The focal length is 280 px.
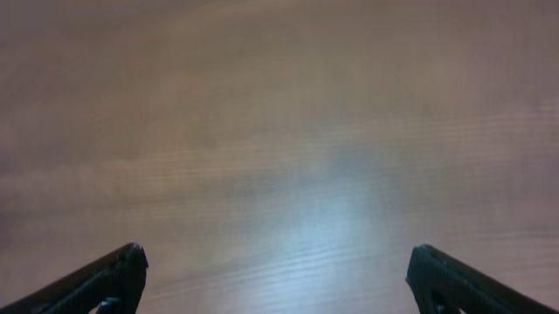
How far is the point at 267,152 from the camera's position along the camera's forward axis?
41.5cm

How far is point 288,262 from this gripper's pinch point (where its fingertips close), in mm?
261

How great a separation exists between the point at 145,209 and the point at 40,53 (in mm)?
542

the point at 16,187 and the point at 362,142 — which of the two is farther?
the point at 16,187

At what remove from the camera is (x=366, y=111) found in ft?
1.362

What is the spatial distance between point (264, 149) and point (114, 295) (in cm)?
34.4

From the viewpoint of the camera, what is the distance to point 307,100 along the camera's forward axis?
1.458 ft

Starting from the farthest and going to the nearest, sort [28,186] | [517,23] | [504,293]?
[28,186]
[517,23]
[504,293]

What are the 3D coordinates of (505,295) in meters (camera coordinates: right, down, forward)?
(0.049, 0.030, 0.060)

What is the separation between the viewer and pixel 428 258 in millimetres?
84

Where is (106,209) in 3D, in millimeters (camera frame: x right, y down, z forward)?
(-256, 81, 422)

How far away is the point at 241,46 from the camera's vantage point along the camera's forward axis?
20.97 inches

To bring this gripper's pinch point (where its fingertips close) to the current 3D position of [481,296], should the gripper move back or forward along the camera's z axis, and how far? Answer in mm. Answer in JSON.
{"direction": "back", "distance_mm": 32}

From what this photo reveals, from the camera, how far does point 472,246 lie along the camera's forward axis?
30.9 centimetres

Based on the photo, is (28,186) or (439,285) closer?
(439,285)

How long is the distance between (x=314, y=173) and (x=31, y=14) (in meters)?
0.757

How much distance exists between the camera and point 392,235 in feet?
1.085

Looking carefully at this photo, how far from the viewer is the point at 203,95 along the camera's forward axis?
1.614ft

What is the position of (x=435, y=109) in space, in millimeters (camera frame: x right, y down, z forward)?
(222, -65, 395)

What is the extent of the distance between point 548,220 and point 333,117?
273 millimetres

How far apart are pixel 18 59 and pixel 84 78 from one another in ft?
0.770

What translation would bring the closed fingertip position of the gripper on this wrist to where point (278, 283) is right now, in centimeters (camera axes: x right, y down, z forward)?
(0.1, 11.5, 23.5)

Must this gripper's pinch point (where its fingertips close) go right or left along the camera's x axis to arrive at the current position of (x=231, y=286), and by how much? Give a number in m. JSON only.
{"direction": "left", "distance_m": 0.054}

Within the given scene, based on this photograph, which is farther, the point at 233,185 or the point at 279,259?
the point at 233,185

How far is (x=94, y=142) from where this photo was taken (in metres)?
0.490

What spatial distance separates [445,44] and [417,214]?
0.284 meters

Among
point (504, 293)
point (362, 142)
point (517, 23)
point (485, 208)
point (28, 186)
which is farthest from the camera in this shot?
point (28, 186)
